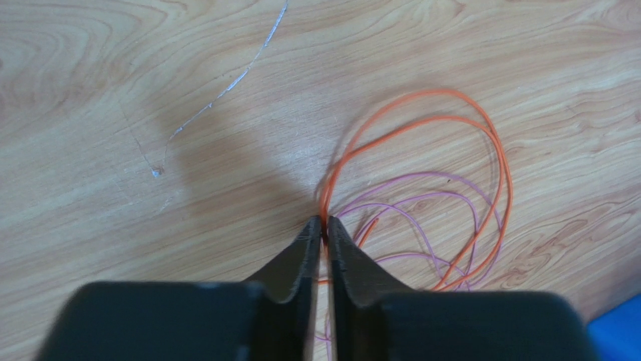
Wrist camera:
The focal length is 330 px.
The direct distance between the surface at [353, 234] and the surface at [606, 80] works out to 18.2 cm.
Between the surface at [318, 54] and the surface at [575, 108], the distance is 16.5 cm.
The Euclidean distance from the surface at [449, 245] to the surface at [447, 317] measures 17.1 cm.
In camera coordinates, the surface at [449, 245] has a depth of 18.9 cm.
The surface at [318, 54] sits 13.1 cm from the camera.
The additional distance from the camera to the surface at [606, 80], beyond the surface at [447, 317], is 16.4 cm.
